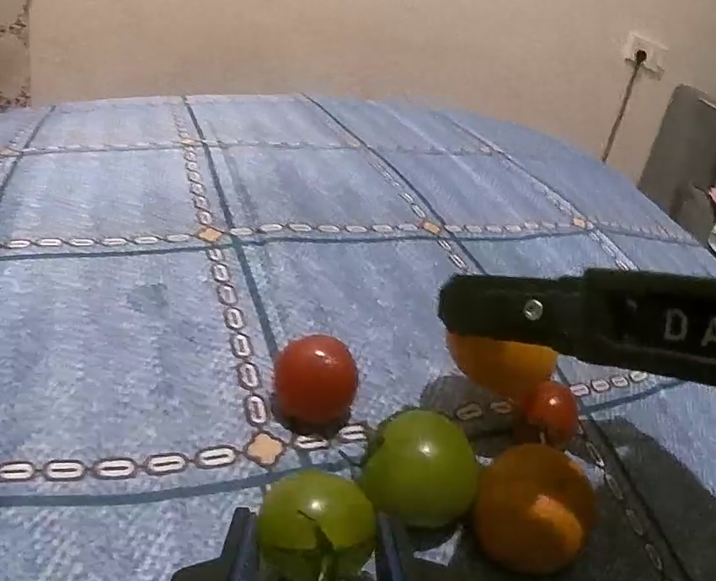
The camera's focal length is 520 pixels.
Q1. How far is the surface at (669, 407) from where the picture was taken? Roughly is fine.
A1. about 22 cm

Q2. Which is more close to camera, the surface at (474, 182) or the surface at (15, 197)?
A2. the surface at (15, 197)

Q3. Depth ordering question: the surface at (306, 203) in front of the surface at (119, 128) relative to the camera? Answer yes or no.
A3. yes

